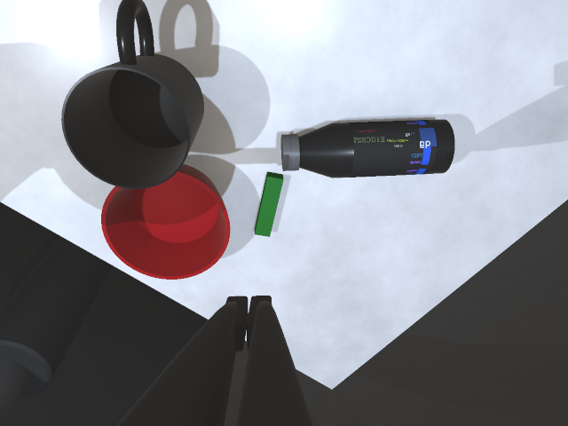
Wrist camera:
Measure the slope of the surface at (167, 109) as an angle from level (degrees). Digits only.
0
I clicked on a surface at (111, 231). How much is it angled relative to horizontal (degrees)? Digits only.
78
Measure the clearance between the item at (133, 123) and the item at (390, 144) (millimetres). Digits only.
65
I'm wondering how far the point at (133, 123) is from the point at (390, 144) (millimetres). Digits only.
209
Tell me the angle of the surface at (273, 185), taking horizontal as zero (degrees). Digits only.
0
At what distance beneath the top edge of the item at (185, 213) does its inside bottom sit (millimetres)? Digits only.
41
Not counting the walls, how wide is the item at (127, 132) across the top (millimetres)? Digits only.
74
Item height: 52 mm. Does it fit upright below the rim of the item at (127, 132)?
yep
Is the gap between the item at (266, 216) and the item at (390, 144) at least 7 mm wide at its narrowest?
yep
